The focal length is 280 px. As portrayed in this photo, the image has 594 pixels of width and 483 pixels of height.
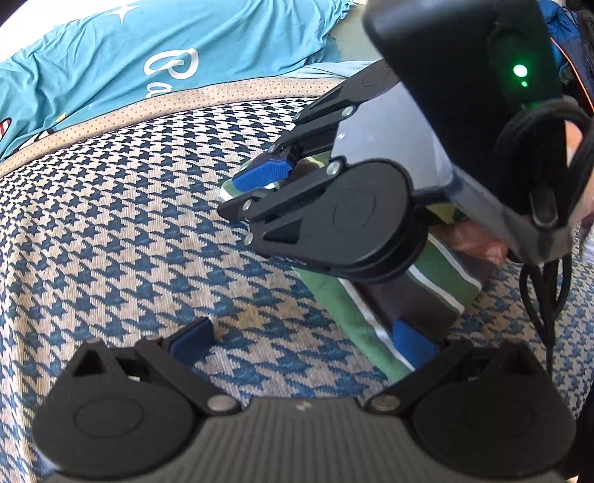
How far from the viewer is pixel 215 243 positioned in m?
0.184

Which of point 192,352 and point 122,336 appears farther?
point 122,336

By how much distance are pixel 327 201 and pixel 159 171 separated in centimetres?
18.8

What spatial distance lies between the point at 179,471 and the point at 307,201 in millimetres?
109

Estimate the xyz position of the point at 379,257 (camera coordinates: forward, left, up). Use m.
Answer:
(0.081, -0.023, 0.000)

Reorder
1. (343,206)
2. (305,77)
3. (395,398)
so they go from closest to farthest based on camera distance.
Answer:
1. (395,398)
2. (343,206)
3. (305,77)

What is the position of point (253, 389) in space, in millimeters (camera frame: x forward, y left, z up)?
(127, 25, -67)

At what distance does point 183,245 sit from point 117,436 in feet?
0.495

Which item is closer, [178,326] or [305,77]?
[178,326]

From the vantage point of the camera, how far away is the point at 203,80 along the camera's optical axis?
300 millimetres

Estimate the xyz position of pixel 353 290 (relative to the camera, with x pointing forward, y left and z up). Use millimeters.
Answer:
(154, -28, -19)

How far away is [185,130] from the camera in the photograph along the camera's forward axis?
0.845 feet

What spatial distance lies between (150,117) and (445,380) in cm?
38.2

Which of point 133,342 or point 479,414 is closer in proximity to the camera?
point 479,414

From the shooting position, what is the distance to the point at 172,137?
247 millimetres

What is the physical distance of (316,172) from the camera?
117 mm

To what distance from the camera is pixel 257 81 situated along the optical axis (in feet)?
1.050

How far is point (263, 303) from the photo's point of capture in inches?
6.35

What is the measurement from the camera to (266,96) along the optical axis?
32.4 cm

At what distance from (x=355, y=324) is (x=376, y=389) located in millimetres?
38

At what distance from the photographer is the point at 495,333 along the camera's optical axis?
0.523ft

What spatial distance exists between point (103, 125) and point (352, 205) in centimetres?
34.8

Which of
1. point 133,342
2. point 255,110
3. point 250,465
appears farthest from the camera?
point 255,110
